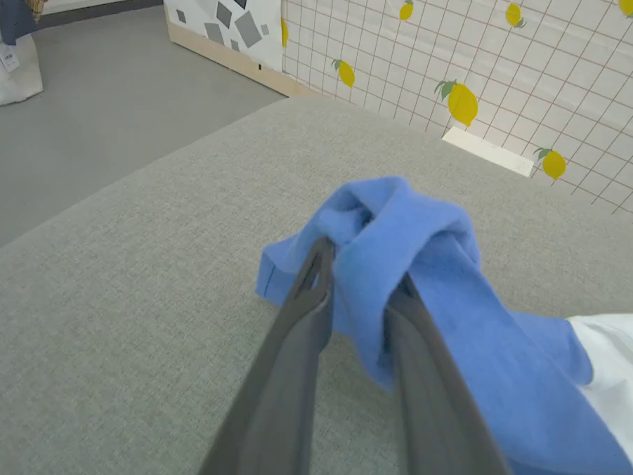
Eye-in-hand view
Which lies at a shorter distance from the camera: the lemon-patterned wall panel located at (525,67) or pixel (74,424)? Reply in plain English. That would be pixel (74,424).
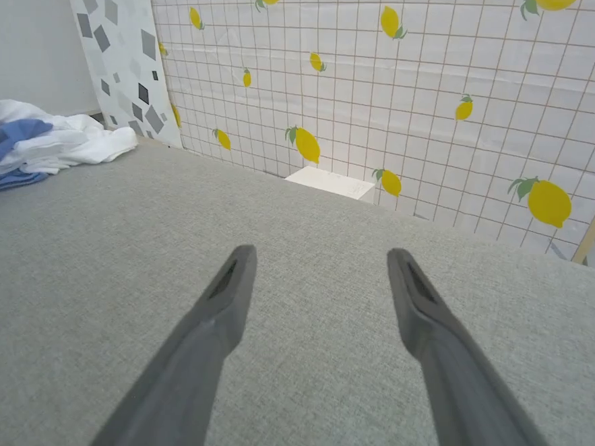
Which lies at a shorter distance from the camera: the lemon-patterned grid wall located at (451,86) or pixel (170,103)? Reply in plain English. That would be the lemon-patterned grid wall located at (451,86).
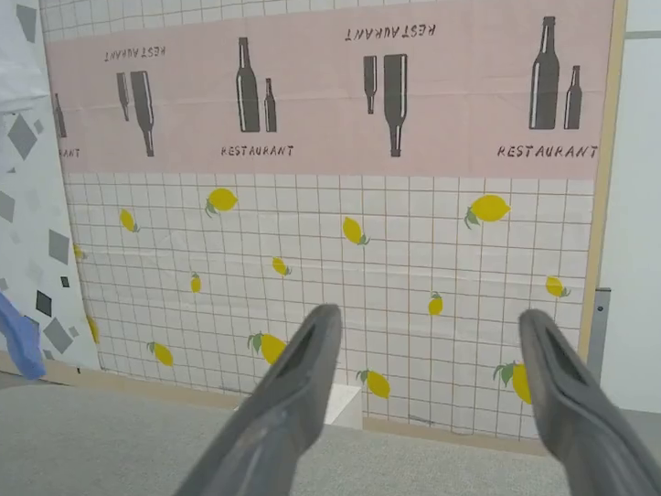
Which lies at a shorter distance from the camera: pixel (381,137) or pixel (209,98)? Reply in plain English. That would be pixel (381,137).
